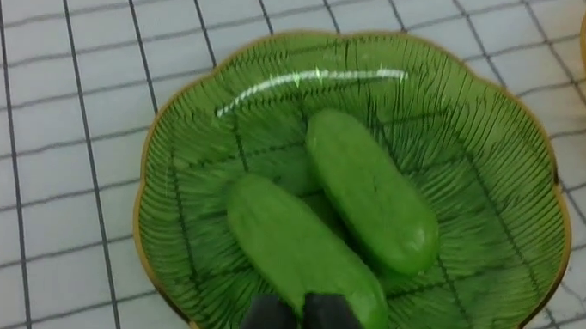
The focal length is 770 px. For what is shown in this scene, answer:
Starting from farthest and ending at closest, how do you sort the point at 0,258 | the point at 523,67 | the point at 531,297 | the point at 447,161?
the point at 523,67, the point at 447,161, the point at 0,258, the point at 531,297

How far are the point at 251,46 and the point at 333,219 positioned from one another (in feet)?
0.419

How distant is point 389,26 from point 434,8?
1.59 inches

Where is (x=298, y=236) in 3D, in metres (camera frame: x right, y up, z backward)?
(0.003, -0.038, -0.412)

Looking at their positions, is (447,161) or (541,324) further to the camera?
(447,161)

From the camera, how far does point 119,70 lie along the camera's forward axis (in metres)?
0.544

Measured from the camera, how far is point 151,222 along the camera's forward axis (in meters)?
0.442

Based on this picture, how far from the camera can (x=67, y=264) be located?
0.456 meters

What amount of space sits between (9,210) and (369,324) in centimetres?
23.4

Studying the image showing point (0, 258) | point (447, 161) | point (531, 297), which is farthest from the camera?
point (447, 161)

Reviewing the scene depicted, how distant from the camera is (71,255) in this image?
45.9 centimetres

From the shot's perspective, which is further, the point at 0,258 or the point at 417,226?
the point at 0,258

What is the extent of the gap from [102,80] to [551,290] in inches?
12.65

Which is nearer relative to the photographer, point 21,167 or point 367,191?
point 367,191

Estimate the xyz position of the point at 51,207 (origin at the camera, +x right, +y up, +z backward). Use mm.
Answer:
(-149, -27, -478)

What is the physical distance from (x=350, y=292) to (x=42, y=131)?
0.242 meters

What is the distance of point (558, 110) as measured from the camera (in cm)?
53.2

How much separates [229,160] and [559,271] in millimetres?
207

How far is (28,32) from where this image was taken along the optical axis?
56.2 cm

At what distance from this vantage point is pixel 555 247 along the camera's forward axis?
431mm

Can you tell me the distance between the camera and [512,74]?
55.0 centimetres

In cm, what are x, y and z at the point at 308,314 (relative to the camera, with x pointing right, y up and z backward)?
(0.2, -2.1, -10.8)

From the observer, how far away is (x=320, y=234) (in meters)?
0.414
